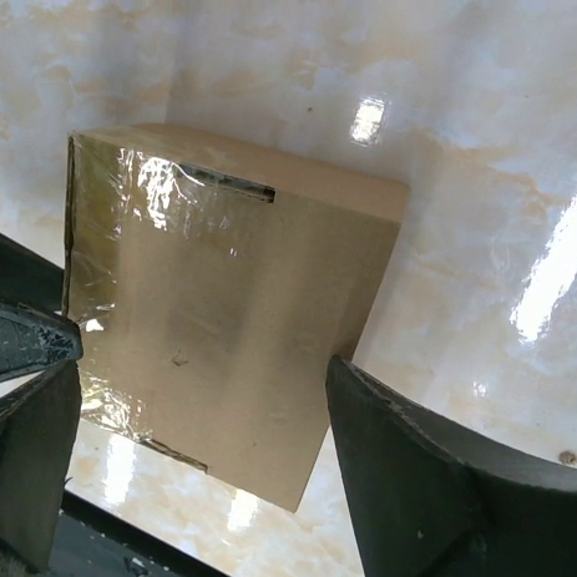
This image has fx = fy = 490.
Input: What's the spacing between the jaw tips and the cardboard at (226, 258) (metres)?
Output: ~0.034m
